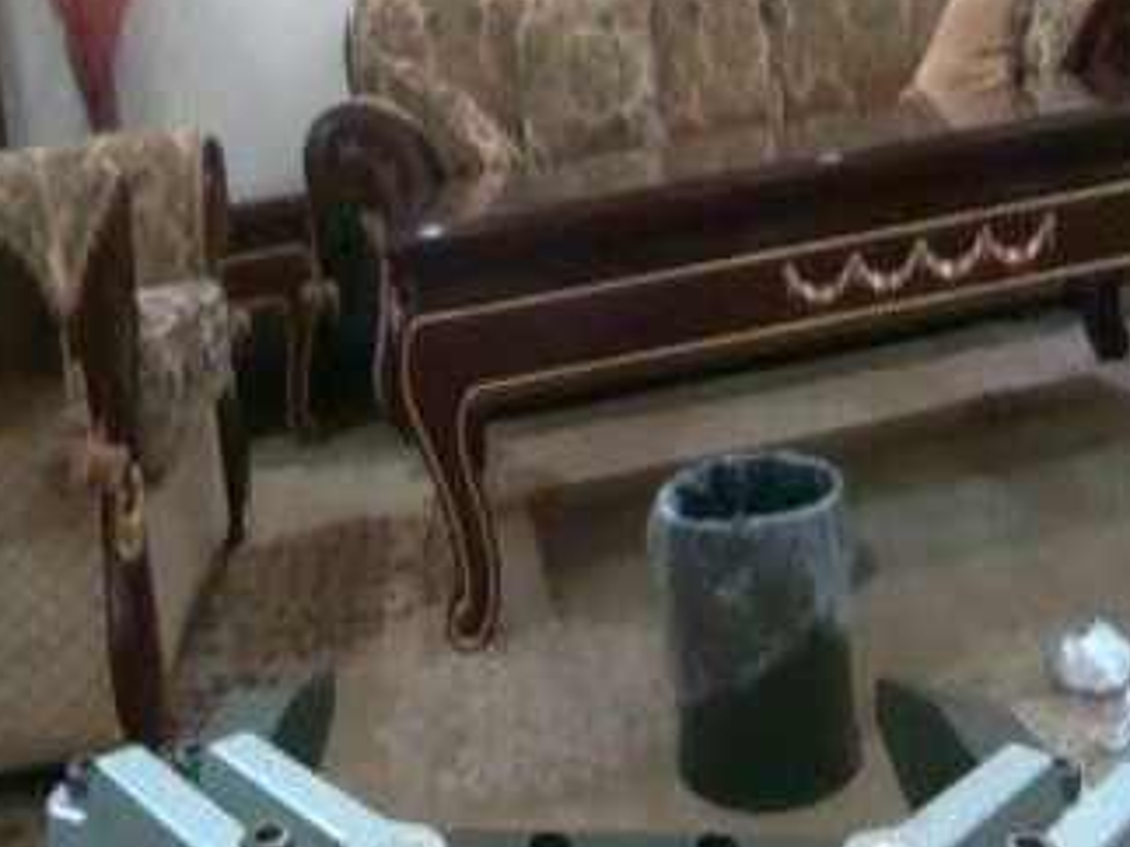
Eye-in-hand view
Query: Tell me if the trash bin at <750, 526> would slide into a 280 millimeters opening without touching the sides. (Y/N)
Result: Y
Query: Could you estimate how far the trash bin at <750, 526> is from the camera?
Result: 1256 millimeters
